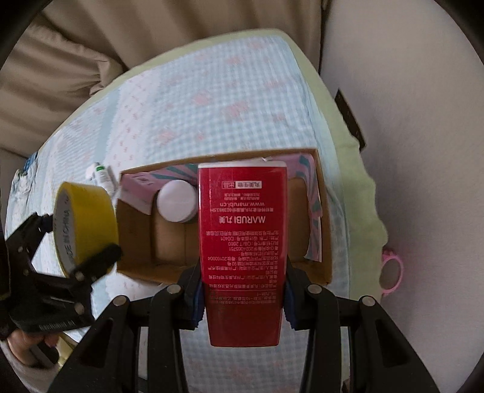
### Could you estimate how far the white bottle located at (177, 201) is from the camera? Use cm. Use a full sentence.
The white bottle located at (177, 201) sits 28.6 centimetres from the camera.

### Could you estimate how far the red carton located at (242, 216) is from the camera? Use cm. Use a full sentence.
The red carton located at (242, 216) sits 8.5 centimetres from the camera.

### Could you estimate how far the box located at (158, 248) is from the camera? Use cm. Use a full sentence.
The box located at (158, 248) sits 33.2 centimetres from the camera.

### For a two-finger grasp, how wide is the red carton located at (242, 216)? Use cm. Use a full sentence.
Measured across, the red carton located at (242, 216) comes to 4.2 centimetres.

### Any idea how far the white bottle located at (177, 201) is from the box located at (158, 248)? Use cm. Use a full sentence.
A string stretched from the white bottle located at (177, 201) to the box located at (158, 248) would measure 11.9 centimetres.

